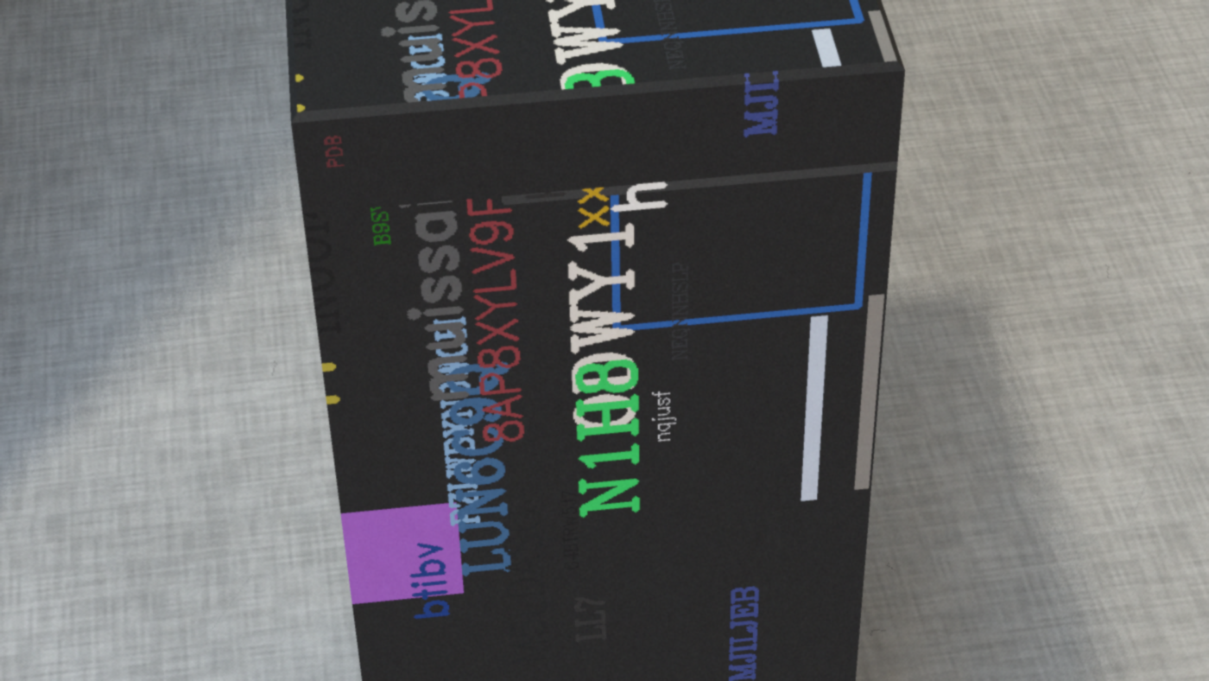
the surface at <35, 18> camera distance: 590 millimetres
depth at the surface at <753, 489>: 315 millimetres
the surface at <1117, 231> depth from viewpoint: 530 millimetres
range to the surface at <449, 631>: 326 millimetres
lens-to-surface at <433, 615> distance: 323 millimetres
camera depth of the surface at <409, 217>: 278 millimetres
